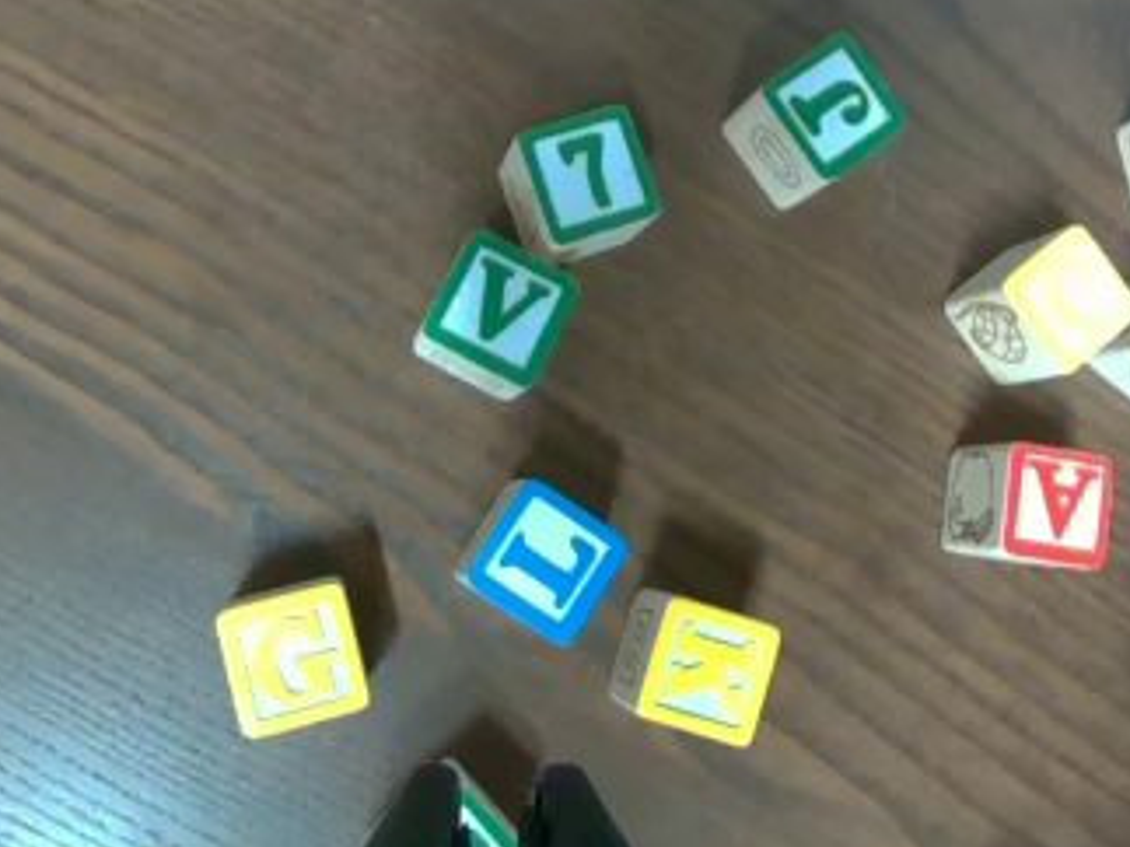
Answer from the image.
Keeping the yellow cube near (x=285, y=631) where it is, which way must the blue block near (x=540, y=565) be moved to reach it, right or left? left
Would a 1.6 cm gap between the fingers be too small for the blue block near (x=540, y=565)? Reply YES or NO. YES.
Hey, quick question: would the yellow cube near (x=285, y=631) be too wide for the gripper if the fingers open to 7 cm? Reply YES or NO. NO.
